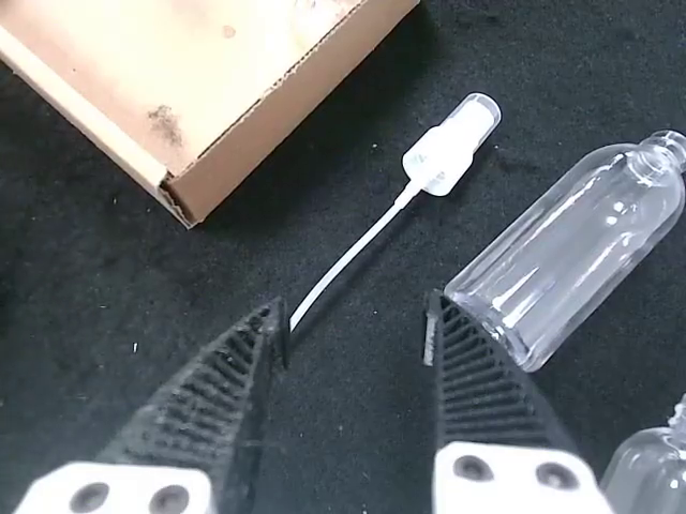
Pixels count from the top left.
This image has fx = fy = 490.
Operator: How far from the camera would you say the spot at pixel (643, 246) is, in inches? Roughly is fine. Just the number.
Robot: 7
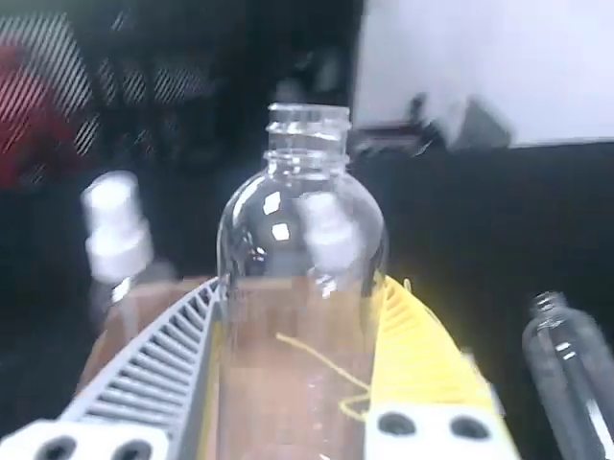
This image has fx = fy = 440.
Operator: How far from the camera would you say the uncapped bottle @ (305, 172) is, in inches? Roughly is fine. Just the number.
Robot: 4
